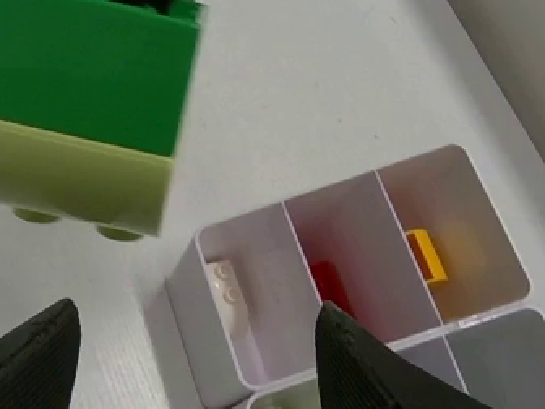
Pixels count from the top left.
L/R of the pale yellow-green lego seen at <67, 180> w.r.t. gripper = left
